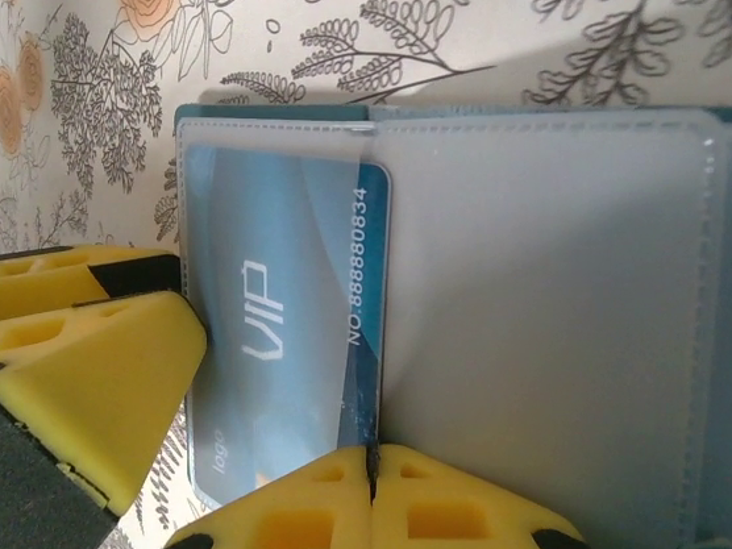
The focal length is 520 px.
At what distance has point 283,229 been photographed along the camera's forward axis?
3.72 inches

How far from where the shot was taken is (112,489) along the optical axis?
91 mm

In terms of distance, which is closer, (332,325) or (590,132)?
(590,132)

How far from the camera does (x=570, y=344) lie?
0.064 metres

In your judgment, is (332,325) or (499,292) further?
(332,325)

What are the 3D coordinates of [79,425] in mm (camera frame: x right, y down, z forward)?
(-49, 26, 87)

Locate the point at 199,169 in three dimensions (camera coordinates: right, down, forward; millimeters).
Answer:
(-36, -23, 112)

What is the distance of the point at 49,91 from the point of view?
194mm

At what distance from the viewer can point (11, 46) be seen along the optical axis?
0.216 m

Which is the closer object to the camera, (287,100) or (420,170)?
(420,170)

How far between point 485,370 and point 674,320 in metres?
0.026

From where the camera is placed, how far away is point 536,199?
64mm

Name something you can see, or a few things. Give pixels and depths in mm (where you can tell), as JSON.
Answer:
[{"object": "blue card", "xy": [290, 329], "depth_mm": 98}, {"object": "clear pocket", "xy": [531, 288]}]

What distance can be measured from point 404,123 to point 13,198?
244mm

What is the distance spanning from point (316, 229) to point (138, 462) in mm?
55

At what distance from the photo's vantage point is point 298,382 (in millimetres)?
100

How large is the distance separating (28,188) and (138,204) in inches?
4.37

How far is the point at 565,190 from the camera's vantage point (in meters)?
0.062
